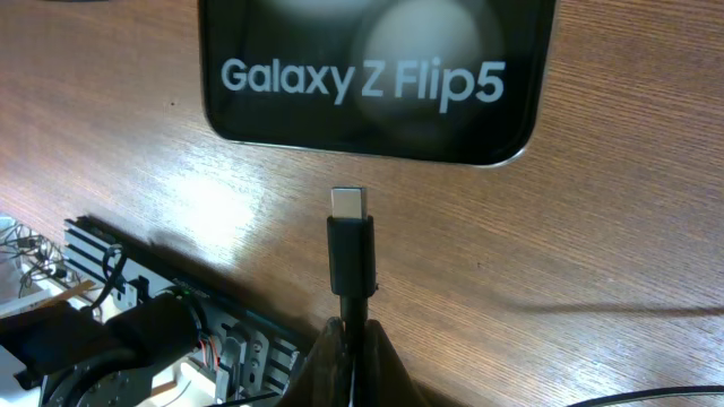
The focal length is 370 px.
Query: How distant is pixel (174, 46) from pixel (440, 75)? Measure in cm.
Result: I get 34.7 centimetres.
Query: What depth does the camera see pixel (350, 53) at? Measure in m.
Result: Approximately 0.070 metres.
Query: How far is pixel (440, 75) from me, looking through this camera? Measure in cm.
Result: Close to 6.3 centimetres.
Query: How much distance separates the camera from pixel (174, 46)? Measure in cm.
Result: About 33.3 centimetres.
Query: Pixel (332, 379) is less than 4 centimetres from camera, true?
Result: nope
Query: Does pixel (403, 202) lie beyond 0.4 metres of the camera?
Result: nope
